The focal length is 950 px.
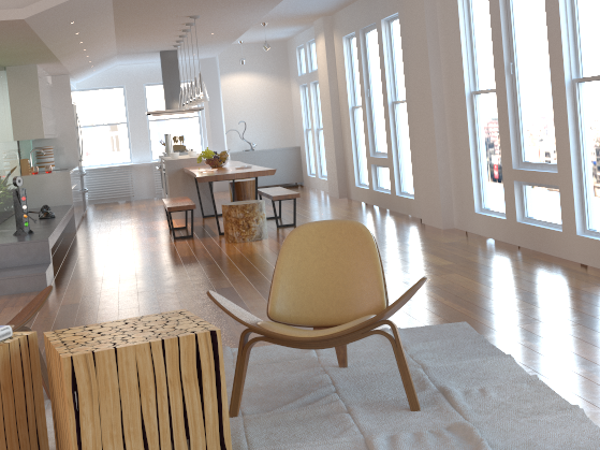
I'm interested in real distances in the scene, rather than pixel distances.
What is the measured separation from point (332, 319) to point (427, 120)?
5.58m

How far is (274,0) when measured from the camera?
33.2 ft

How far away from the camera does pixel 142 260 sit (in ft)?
30.7

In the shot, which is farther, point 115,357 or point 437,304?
point 437,304

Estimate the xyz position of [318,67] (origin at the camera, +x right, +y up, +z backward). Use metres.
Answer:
(0.28, 2.44, -14.58)

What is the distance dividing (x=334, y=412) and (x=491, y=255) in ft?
13.0

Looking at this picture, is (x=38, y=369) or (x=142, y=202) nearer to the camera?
(x=38, y=369)

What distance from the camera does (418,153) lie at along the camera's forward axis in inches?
396

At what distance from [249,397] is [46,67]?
32.6 feet

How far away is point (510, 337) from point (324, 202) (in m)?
8.89

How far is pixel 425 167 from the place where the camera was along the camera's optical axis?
32.4ft

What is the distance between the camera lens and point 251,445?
12.1ft

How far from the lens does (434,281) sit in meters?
6.75

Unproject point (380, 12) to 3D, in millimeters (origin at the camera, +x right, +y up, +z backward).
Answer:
(968, 2554, -11291)

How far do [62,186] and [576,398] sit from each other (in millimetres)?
9979

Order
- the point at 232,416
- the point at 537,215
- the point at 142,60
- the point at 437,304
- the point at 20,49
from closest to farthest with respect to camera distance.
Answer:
the point at 232,416 → the point at 437,304 → the point at 537,215 → the point at 20,49 → the point at 142,60

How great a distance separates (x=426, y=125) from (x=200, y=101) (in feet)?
9.21

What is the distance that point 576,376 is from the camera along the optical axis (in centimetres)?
418

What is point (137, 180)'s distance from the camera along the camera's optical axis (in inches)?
709

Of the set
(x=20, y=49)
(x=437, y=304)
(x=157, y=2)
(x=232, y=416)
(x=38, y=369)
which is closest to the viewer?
(x=38, y=369)

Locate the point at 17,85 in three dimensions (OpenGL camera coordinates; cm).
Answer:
(-372, 184, -1258)

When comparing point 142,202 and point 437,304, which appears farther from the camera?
point 142,202

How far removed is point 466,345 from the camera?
4.89 meters
